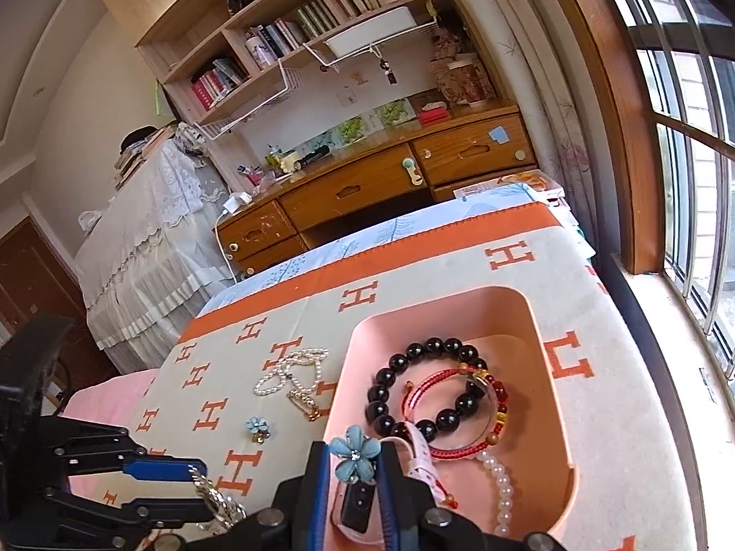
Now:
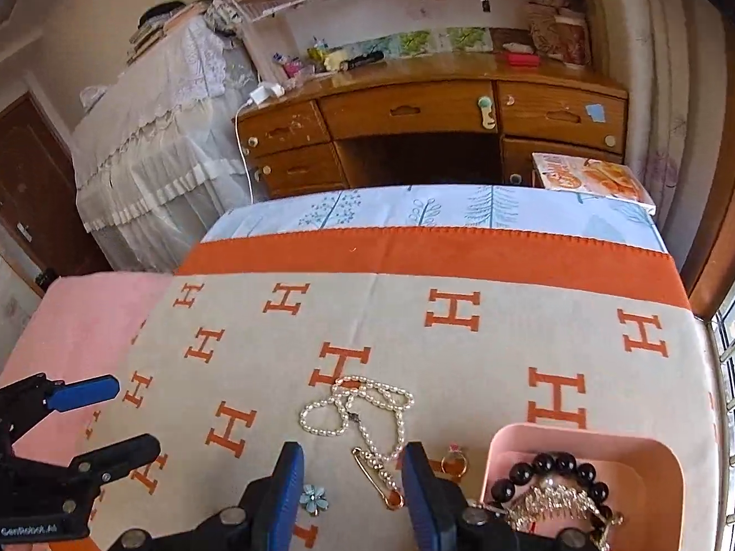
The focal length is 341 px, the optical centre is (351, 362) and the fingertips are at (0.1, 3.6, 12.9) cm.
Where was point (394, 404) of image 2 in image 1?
[314, 359]
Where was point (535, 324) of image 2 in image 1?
[417, 282]
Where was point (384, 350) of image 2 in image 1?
[311, 334]
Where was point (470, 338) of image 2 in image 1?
[368, 307]
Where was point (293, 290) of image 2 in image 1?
[256, 324]
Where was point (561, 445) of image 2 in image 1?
[422, 326]
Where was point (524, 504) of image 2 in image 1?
[402, 381]
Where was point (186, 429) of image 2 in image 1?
[180, 428]
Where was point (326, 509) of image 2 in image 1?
[269, 436]
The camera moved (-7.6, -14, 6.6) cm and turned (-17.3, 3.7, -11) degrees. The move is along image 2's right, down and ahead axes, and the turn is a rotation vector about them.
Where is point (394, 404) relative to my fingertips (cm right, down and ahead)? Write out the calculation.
Same point in image 1: (314, 359)
Lens distortion: small
With the camera's turn undone = (314, 359) rotated by (17.3, -3.7, 11) degrees = (301, 243)
Disparity in y = 243 − 404 = -161 px
Pixels from centre = 243 − 362 = -119 px
Depth = (focal length × move down − pixels from centre × move ahead) ÷ disparity = (341 × (-14) − (-119) × 6.6) ÷ (-161) = (-4774 − (-785.4)) ÷ (-161) = -3988.6 ÷ (-161) = 24.8 cm
Right of the camera = (x − centre x) × depth ÷ focal length = (394 − 351) × 24.8 ÷ 341 = 3.1 cm
Down from the camera = (y − centre y) × depth ÷ focal length = (404 − 362) × 24.8 ÷ 341 = 3.1 cm
From the fingertips = (right, down, depth) − fingertips = (3.1, 3.1, 24.8) − (0.1, 3.6, 12.9) = (3.0, -0.5, 11.9) cm
Would the fingertips close on that exact spot? no
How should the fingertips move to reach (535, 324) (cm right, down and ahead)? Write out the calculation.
Same point in image 1: (417, 282)
Lens distortion: noticeable, but triangulation still works here
With the camera's turn undone = (417, 282) rotated by (17.3, -3.7, 11) degrees = (427, 178)
Disparity in y = 178 − 324 = -146 px
Pixels from centre = 178 − 362 = -184 px
Depth = (focal length × move down − pixels from centre × move ahead) ÷ disparity = (341 × (-14) − (-184) × 6.6) ÷ (-146) = (-4774 − (-1214.4)) ÷ (-146) = -3559.6 ÷ (-146) = 24.4 cm
Right of the camera ≈ 14.7 cm
Down from the camera ≈ -3.1 cm
From the fingertips = (right, down, depth) − fingertips = (14.7, -3.1, 24.4) − (0.1, 3.6, 12.9) = (14.6, -6.7, 11.5) cm
Would the fingertips close on that exact spot? no
